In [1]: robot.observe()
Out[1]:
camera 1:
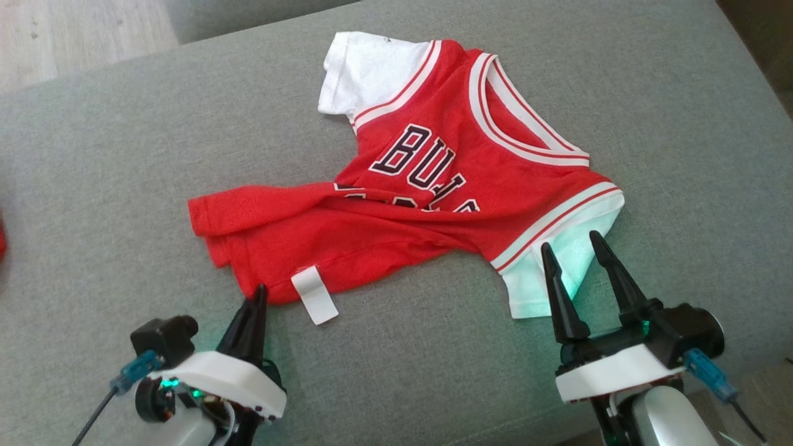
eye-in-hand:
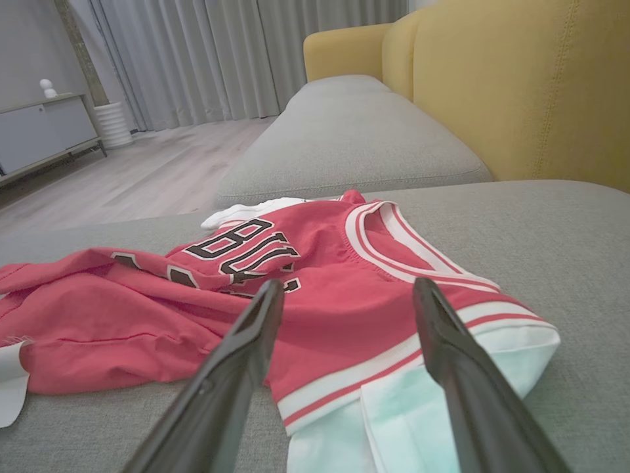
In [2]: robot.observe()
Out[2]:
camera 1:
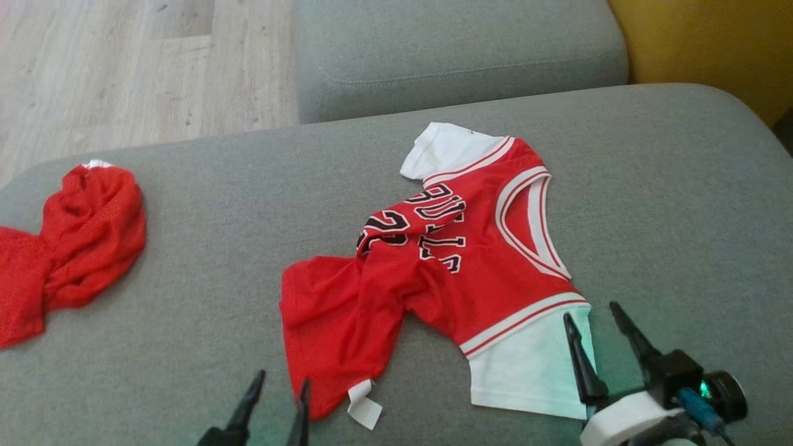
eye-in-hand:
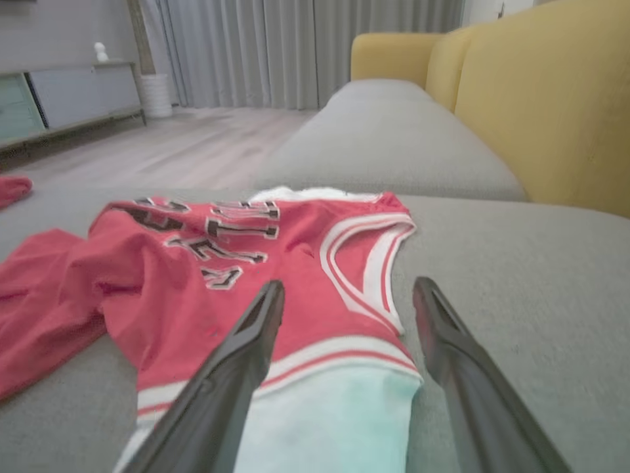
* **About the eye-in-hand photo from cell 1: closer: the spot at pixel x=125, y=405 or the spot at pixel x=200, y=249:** The spot at pixel x=125, y=405
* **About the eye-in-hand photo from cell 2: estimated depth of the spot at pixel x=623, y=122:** 45.1 centimeters
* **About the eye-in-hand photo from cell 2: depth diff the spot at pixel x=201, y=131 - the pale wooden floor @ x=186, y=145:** 42.0 centimeters
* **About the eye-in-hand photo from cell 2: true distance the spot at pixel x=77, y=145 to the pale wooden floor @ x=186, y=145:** 79.0 centimeters
